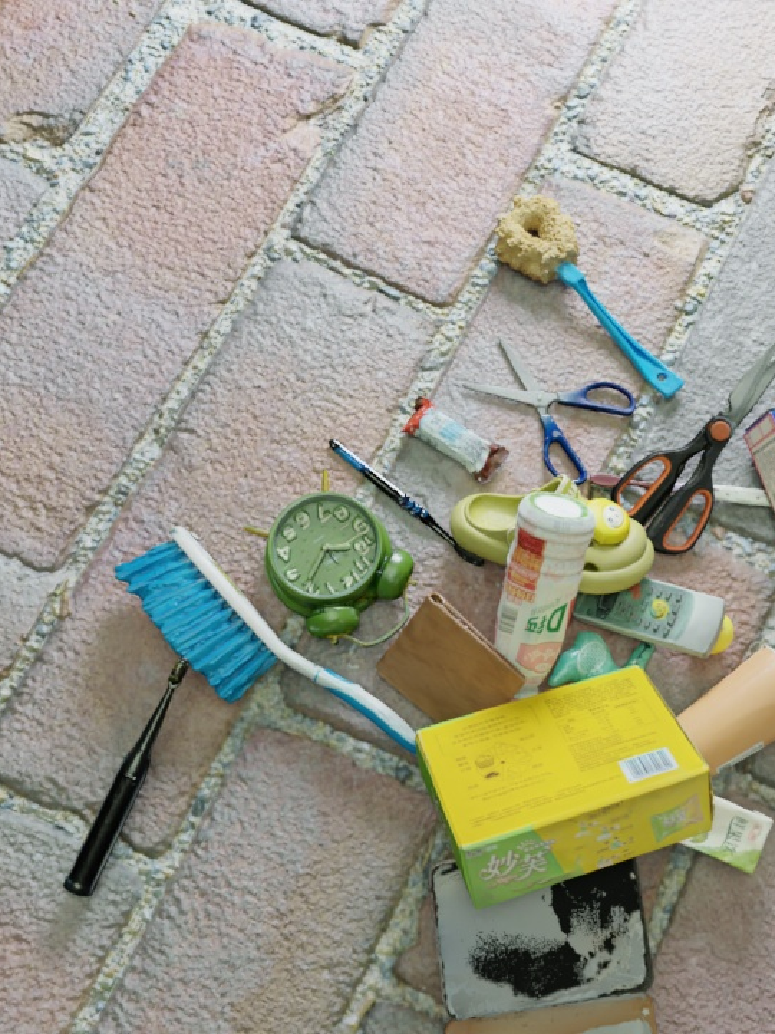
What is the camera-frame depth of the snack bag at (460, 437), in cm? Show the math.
Opposite edges: (411, 414), (497, 468)
Real size across the view: about 9.6 cm
Apparent size = sqrt((497 - 411)^2 + (468 - 414)^2) = 102 px
Focal length: about 1320 px
Depth = focal length * real size / apparent size = 1320 * 9.6 / 102 = 124.2 cm
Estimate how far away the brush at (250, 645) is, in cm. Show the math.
Opposite edges: (170, 540), (411, 752)
Real size across the view: about 28.1 cm
Apparent size = sqrt((411 - 170)^2 + (752 - 540)^2) = 321 px
Depth = focal length * real size / apparent size = 1320 * 28.1 / 321 = 115.6 cm
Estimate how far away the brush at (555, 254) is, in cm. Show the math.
Opposite edges: (497, 225), (683, 382)
Real size across the view: about 23.9 cm
Apparent size = sqrt((683 - 497)^2 + (382 - 225)^2) = 243 px
Depth = focal length * real size / apparent size = 1320 * 23.9 / 243 = 129.8 cm
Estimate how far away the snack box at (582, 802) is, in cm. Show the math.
Opposite edges: (444, 821), (690, 740)
Real size across the view: about 21.4 cm
Apparent size = sqrt((690 - 444)^2 + (821 - 740)^2) = 259 px
Depth = focal length * real size / apparent size = 1320 * 21.4 / 259 = 109.1 cm
